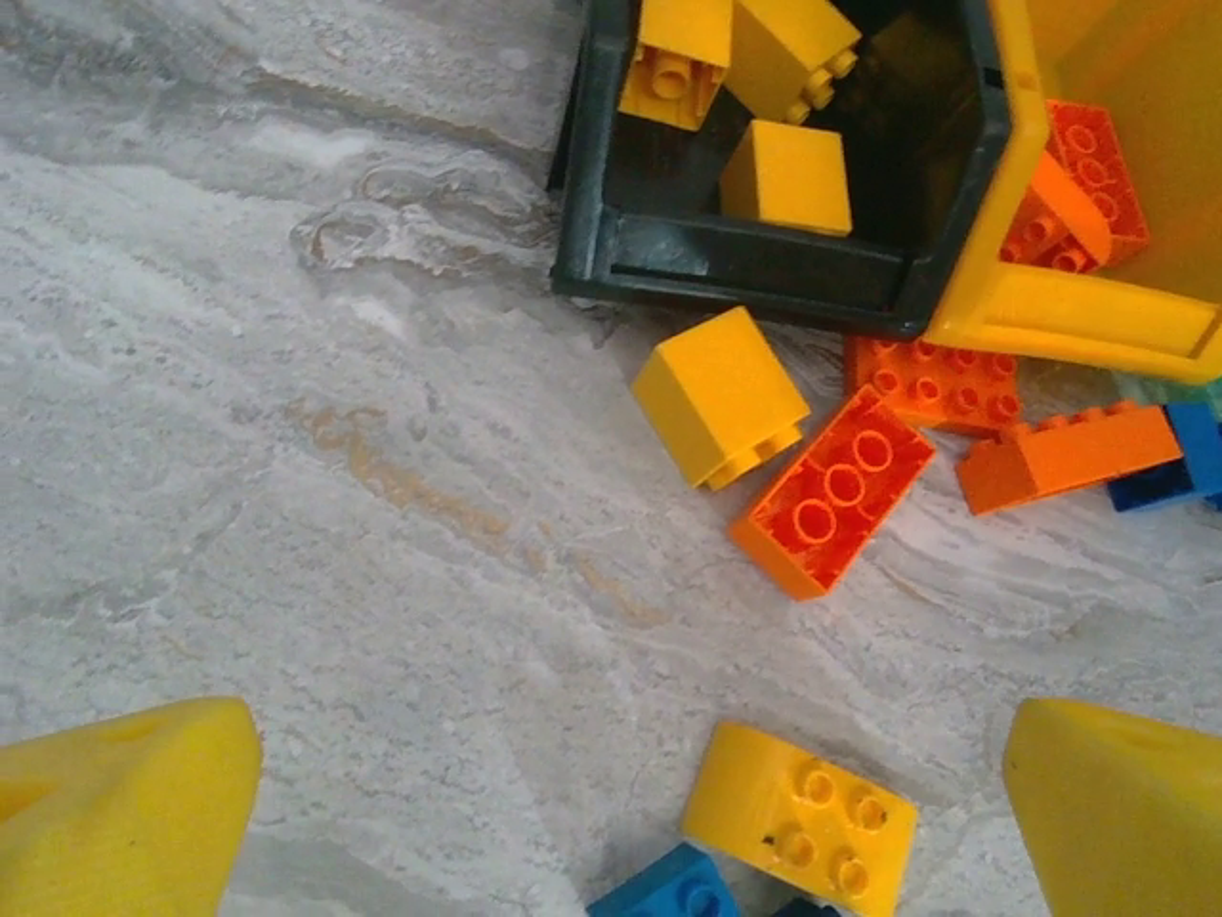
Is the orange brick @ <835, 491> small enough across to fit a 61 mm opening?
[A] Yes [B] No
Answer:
A
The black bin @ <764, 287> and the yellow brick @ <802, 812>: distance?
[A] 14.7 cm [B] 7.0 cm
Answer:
A
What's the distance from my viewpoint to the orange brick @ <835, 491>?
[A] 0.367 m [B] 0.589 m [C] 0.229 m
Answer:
C
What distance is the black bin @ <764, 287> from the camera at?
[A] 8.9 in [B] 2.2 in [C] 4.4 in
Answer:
A
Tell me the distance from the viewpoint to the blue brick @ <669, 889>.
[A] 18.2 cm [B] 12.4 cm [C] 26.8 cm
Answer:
A
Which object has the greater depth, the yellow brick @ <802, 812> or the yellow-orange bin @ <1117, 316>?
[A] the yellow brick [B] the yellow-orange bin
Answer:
B
